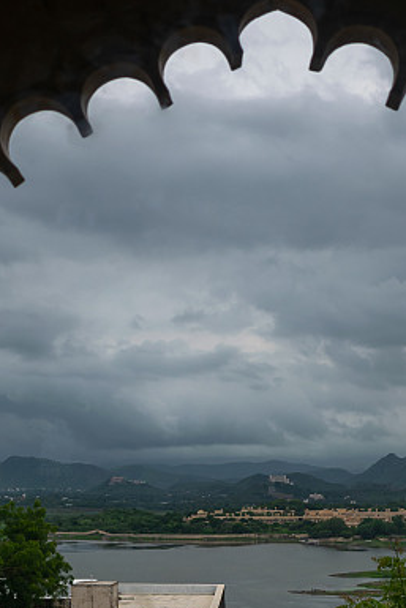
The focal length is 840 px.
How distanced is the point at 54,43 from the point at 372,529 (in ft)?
232

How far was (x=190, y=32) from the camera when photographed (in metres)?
2.21

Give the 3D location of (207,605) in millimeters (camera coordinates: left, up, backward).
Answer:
(-124, -10184, -27397)

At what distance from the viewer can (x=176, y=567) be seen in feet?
219

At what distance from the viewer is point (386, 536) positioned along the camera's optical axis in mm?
63072

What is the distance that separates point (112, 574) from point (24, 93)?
208 feet

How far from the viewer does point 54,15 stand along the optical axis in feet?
7.35

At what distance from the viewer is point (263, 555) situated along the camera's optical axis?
2852 inches

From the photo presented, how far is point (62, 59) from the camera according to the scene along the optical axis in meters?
2.21

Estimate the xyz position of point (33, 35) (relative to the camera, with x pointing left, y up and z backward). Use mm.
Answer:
(412, 651, -2240)

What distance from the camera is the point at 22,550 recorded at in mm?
23720

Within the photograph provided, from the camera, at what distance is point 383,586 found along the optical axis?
763 cm

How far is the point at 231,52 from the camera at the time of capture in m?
2.21

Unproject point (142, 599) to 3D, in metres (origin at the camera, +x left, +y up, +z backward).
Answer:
(2.12, -10.25, -28.32)
